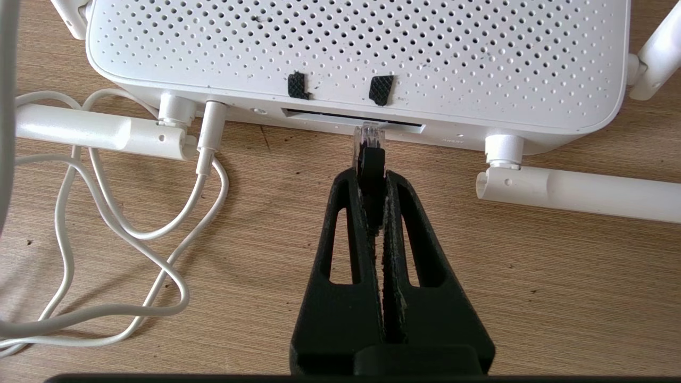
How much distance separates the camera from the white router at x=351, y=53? Roughly 121 mm from the viewpoint.
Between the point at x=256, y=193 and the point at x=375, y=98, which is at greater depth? The point at x=256, y=193 is further away.
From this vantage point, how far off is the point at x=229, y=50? Roughly 124 mm from the viewpoint.
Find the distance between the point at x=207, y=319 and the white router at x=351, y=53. Roughly 123 mm.
